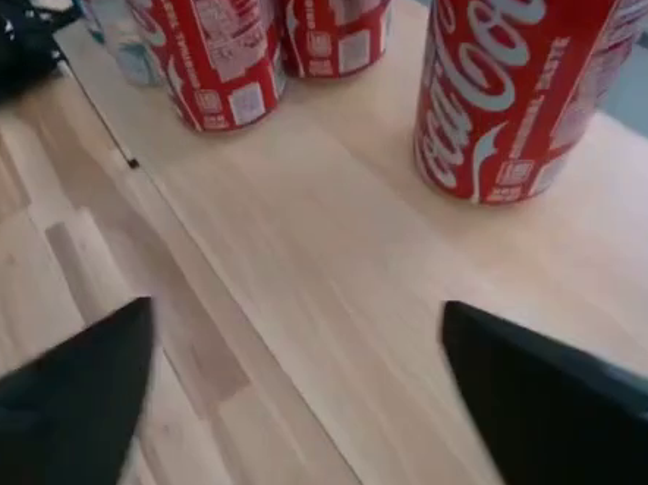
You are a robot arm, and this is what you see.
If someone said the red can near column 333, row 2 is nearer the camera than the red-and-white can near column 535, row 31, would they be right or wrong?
wrong
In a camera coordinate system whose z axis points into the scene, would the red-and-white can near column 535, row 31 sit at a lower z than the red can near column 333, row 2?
yes
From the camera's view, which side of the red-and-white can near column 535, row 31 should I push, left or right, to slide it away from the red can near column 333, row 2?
left
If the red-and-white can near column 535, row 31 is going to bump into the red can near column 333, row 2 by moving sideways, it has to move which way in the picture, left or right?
left
